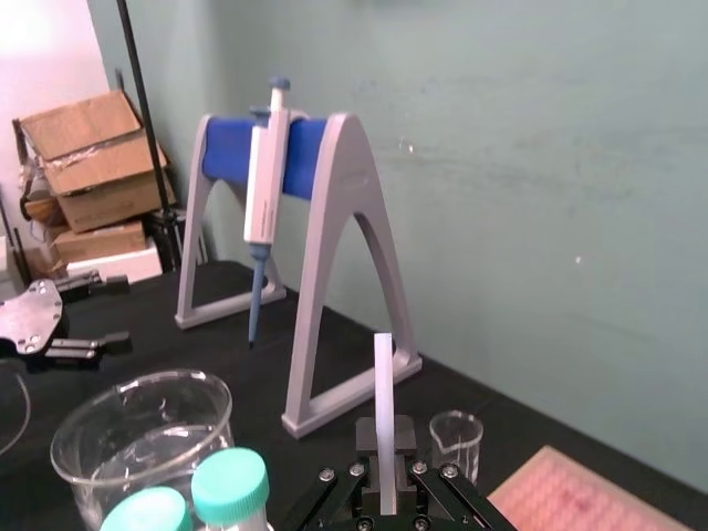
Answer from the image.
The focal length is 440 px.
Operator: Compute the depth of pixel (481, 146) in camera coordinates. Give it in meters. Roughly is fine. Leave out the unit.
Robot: 0.67
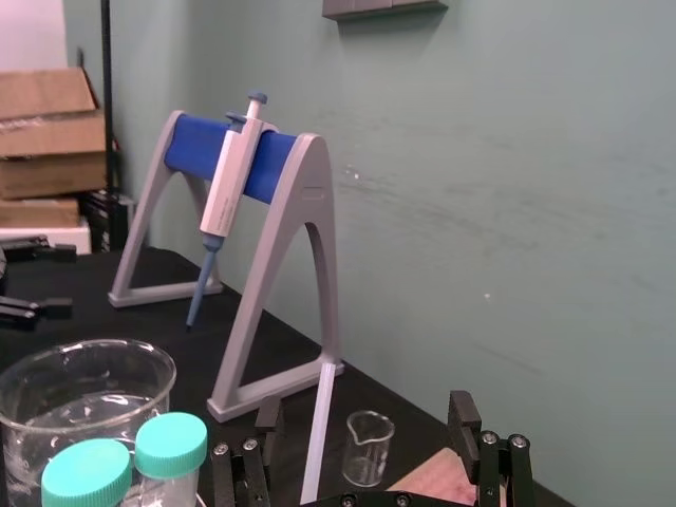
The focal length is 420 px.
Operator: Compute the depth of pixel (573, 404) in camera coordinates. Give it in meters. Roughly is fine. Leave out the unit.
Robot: 0.59
